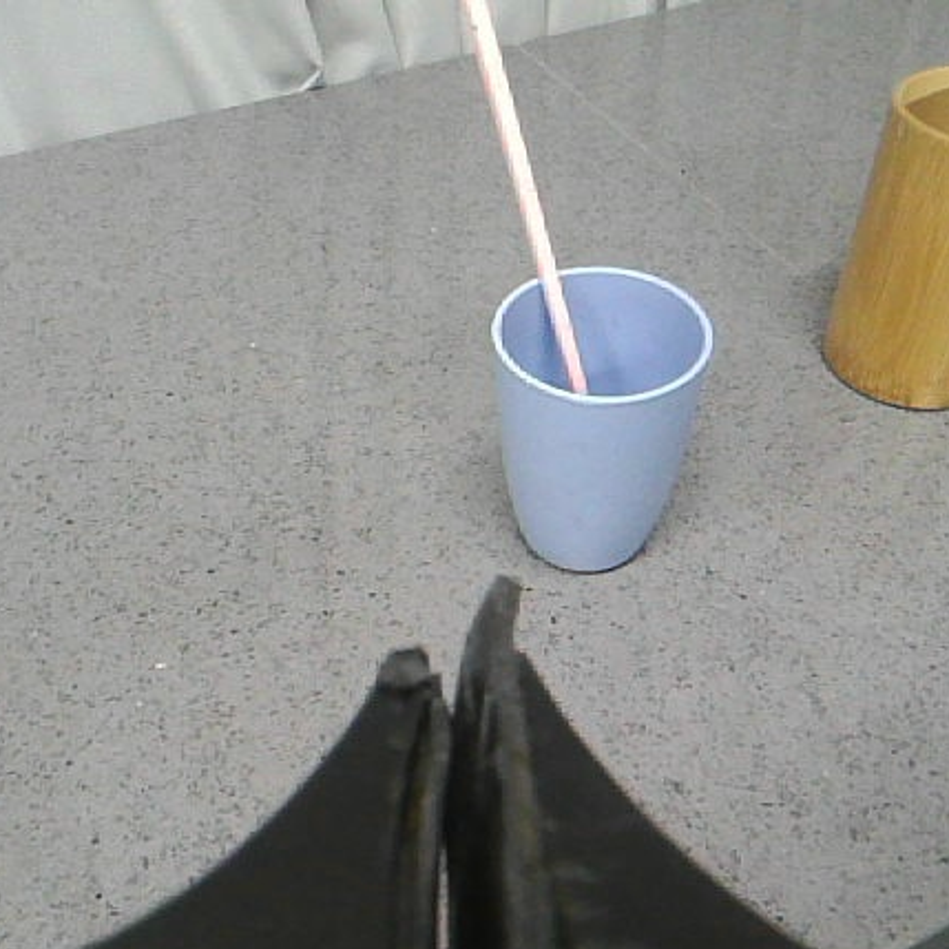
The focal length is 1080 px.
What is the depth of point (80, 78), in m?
0.69
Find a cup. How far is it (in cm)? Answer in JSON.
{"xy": [591, 463], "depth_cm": 38.3}
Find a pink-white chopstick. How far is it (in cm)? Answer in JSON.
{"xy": [551, 288], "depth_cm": 40.1}
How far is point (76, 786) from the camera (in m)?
0.38
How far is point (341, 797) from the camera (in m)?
0.09
